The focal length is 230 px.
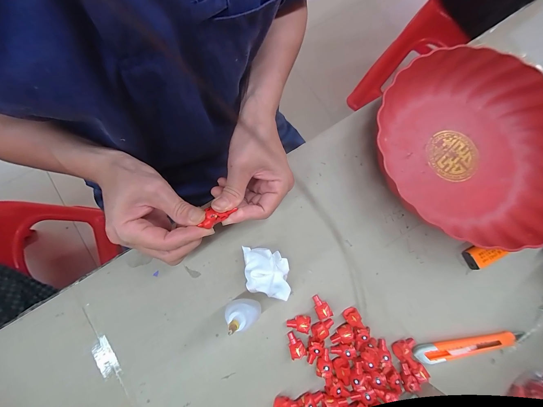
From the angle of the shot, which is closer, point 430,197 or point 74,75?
point 74,75

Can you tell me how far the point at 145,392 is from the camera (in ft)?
0.780

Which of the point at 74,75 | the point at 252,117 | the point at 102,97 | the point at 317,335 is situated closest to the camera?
the point at 74,75

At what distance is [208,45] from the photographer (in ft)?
0.605

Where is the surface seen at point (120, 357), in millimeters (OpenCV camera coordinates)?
(-157, 160, 243)

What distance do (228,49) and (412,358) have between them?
35.8cm

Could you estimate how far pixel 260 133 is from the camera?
221 mm

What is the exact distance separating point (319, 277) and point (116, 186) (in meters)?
0.225

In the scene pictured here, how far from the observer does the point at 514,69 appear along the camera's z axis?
0.949 ft

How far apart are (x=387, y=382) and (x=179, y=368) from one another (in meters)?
0.217

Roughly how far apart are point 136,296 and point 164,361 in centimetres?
7.3

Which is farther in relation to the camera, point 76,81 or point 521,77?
point 521,77

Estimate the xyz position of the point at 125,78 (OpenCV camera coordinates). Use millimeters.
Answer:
(-108, -93, 174)

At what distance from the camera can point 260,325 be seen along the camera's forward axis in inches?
10.21

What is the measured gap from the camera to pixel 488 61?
11.60 inches

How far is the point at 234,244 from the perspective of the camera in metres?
0.273

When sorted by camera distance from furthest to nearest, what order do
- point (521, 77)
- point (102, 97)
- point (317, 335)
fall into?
point (521, 77) → point (317, 335) → point (102, 97)

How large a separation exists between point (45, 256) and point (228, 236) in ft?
3.388

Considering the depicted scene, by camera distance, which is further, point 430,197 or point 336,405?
point 430,197

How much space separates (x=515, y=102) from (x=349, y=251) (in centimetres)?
28.9

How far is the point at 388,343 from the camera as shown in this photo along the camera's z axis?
0.862ft

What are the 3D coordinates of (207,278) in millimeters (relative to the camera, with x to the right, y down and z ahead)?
(-72, 85, 266)

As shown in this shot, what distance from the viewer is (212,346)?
251 millimetres
